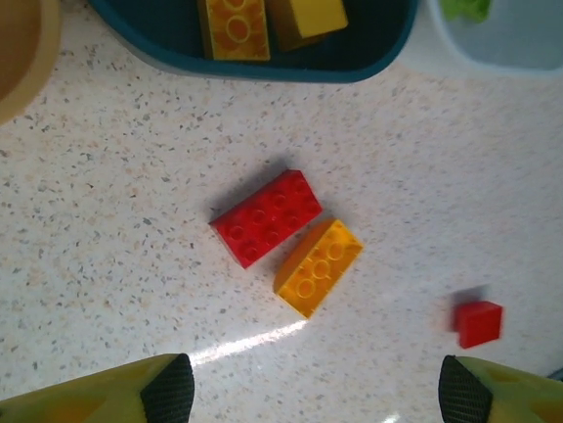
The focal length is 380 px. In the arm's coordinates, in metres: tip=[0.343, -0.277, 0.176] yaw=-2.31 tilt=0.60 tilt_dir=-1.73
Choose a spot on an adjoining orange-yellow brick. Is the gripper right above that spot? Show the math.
Adjoining orange-yellow brick: pixel (318, 265)
Where the gripper would land: (186, 255)
Offset right in the image ≈ 0.080 m
Offset up in the image ≈ -0.012 m
Image right, in the arm's axes = (cos(yaw), sin(yaw)) = (cos(-2.31), sin(-2.31)) = (-0.674, -0.739)
Image up, in the arm's axes = (-sin(yaw), cos(yaw)) = (0.739, -0.674)
Move = offset right * image right + offset up * image up = 0.080 * (-0.674, -0.739) + (-0.012) * (0.739, -0.674) = (-0.063, -0.051) m
Goal = tip + move = (0.343, -0.277) + (-0.063, -0.051) = (0.280, -0.328) m
Distance to move = sqrt((-0.063)^2 + (-0.051)^2) = 0.081 m
Lined up (within 0.02 m)? 0.081 >= 0.02, so no
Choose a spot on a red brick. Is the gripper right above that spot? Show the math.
Red brick: pixel (266, 217)
Where the gripper would land: (186, 255)
Offset right in the image ≈ 0.043 m
Offset up in the image ≈ 0.023 m
Image right, in the arm's axes = (cos(yaw), sin(yaw)) = (cos(-2.31), sin(-2.31)) = (-0.674, -0.739)
Image up, in the arm's axes = (-sin(yaw), cos(yaw)) = (0.739, -0.674)
Move = offset right * image right + offset up * image up = 0.043 * (-0.674, -0.739) + 0.023 * (0.739, -0.674) = (-0.012, -0.047) m
Goal = tip + move = (0.343, -0.277) + (-0.012, -0.047) = (0.331, -0.324) m
Distance to move = sqrt((-0.012)^2 + (-0.047)^2) = 0.049 m
Lined up (within 0.02 m)? 0.049 >= 0.02, so no
